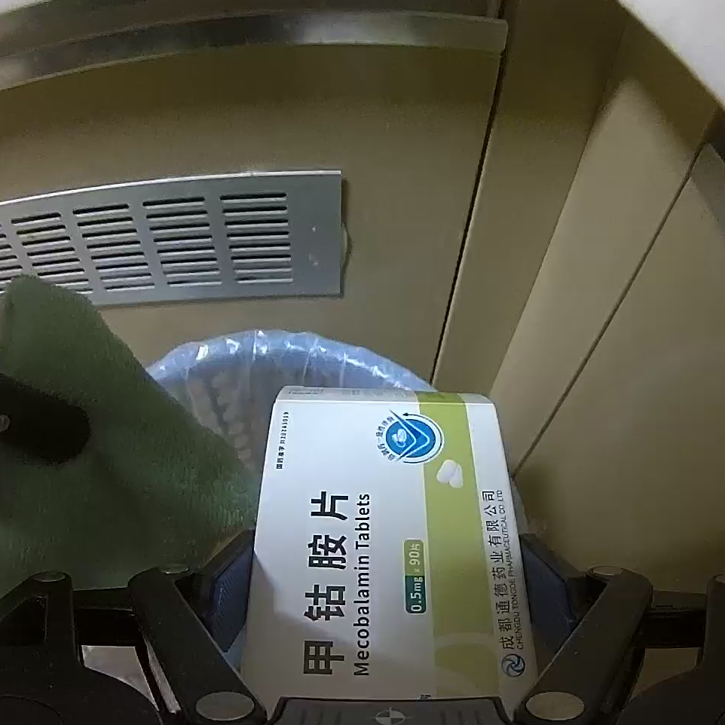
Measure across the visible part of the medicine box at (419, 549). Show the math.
True span ≈ 5.8 cm
Opposite edges: (255, 544), (521, 553)
Apparent span = sqrt((521 - 255)^2 + (553 - 544)^2) = 266 px
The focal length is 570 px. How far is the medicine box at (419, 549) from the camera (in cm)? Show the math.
Distance from the camera = focal length * true span / apparent span = 570 * 5.8 / 266 = 12.4 cm
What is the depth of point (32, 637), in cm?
6.9
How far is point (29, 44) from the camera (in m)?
0.15
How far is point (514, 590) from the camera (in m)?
0.11
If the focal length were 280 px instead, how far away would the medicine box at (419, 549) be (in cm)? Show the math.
Distance from the camera = focal length * true span / apparent span = 280 * 5.8 / 266 = 6.1 cm
